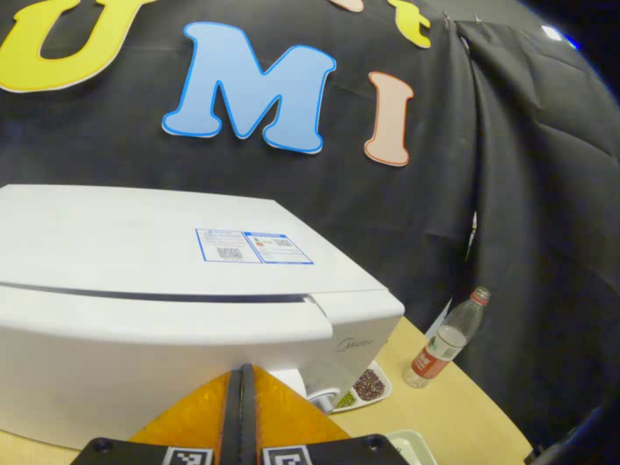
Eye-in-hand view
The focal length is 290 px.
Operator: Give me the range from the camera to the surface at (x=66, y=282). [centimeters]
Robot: approximately 10.5 cm
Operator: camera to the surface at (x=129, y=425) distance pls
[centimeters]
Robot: approximately 11.8 cm
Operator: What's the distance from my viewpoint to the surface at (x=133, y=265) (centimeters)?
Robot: approximately 14.2 cm
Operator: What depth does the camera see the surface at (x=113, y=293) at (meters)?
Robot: approximately 0.116 m
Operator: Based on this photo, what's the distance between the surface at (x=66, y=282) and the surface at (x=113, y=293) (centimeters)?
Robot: approximately 2.9 cm
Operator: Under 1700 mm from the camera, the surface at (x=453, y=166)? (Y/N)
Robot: Y
